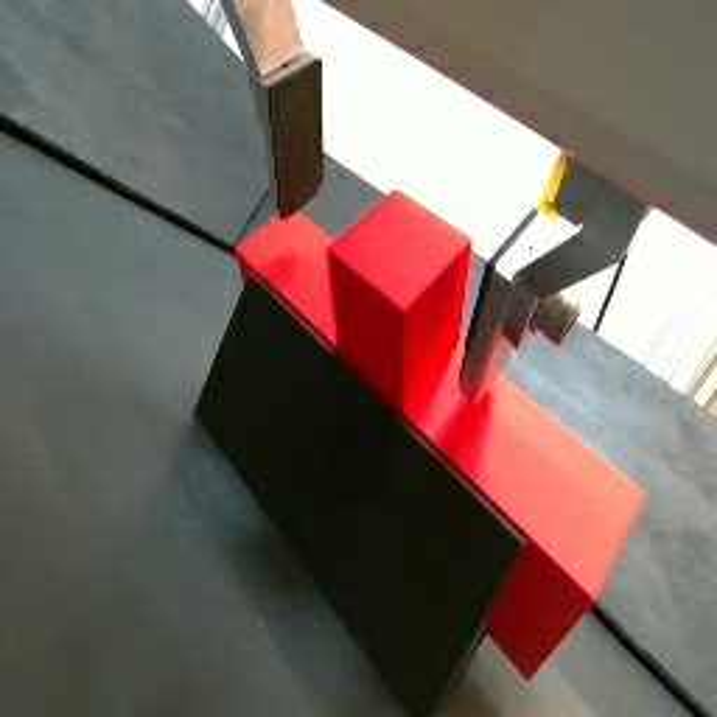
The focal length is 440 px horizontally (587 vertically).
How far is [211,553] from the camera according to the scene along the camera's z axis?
12.3 cm

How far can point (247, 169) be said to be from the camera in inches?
21.43

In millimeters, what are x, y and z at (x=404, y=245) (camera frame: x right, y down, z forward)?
(16, -25, 126)

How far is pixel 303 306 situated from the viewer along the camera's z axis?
0.164 m

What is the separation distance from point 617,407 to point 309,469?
1.125 feet

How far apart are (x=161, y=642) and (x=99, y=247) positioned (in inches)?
8.66

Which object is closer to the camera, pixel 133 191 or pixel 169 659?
pixel 169 659

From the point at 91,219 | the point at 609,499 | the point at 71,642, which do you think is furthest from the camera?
the point at 91,219

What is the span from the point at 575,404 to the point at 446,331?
11.80 inches

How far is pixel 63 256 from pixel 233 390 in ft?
0.393

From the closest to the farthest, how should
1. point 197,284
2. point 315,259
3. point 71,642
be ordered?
1. point 71,642
2. point 315,259
3. point 197,284

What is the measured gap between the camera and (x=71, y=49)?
0.359 m

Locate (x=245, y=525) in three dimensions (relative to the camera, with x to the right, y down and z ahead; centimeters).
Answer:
(-3.4, 4.0, 14.2)

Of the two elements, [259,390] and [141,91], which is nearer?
[259,390]

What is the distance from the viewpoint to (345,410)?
0.142 metres

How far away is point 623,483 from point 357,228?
93 millimetres

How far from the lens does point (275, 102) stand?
0.135m

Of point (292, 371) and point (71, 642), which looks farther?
point (292, 371)

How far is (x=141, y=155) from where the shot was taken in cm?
40.9

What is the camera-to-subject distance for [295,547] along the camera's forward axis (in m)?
0.146

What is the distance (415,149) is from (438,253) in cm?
96.1

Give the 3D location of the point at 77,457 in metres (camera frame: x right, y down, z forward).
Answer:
(-0.075, 0.020, 0.119)

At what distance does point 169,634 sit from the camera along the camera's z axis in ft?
0.313
